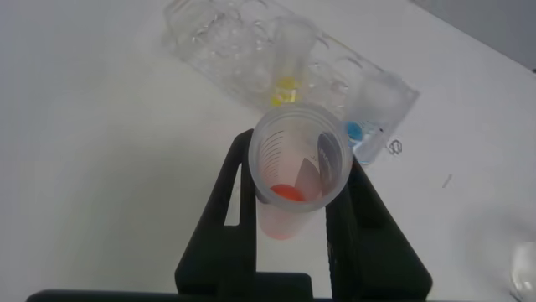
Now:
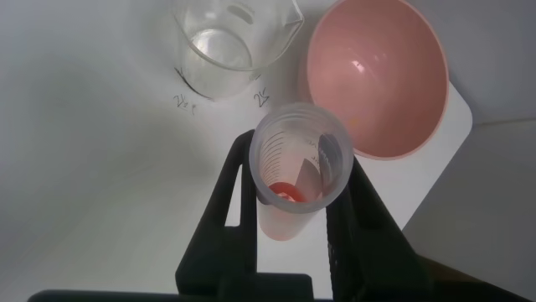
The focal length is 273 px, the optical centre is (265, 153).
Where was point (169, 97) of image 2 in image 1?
out of view
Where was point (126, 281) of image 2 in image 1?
out of view
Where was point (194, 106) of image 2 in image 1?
out of view
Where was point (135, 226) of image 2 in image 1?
out of view
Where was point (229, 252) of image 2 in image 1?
on the gripper
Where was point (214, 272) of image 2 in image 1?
on the gripper
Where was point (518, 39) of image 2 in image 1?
out of view
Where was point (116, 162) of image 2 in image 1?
out of view
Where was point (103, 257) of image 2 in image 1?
out of view
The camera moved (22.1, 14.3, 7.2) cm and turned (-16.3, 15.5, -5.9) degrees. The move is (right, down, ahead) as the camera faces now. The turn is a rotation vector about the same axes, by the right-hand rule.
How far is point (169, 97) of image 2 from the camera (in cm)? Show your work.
Same point in image 1: out of view, so can't triangulate
Depth by eye: about 25.7 cm
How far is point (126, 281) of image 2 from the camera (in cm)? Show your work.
Same point in image 1: out of view, so can't triangulate
Depth by eye: about 24.4 cm
